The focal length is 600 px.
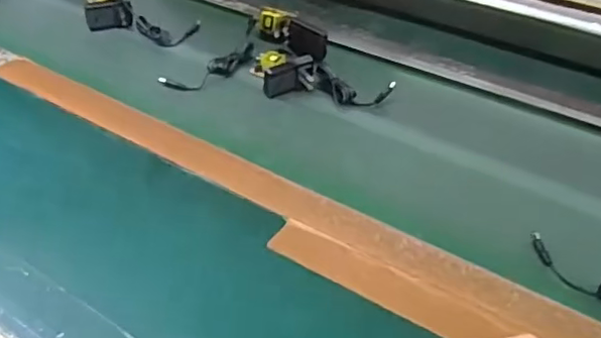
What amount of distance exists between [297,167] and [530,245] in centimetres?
25.5

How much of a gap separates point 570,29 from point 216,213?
587mm

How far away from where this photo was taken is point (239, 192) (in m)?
0.62

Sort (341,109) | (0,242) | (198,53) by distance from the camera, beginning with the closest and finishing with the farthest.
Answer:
(0,242), (341,109), (198,53)

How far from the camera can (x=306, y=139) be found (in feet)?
2.35

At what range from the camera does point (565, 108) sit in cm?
77.4

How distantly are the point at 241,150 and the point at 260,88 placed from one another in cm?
12.7

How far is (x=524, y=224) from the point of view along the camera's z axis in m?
0.63

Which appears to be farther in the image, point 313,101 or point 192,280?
point 313,101

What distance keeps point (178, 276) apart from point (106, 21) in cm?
52.8

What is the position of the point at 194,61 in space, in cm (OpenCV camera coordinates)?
(-15.0, -15.1, 84.2)

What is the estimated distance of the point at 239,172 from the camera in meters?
0.64

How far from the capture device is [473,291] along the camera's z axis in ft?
1.75

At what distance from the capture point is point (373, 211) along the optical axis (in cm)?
66.0

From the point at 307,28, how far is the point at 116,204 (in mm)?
410

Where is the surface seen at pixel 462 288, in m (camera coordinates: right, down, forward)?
(0.141, 0.104, 0.536)

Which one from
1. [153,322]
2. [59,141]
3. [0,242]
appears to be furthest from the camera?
[59,141]

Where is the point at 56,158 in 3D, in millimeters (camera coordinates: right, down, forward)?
(-273, -11, 661)

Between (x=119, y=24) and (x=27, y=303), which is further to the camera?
(x=119, y=24)

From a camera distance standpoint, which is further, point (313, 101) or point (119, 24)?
point (119, 24)

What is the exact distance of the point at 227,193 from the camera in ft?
2.02

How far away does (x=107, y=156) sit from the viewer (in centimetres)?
66.1

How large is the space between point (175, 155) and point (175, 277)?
17.2cm
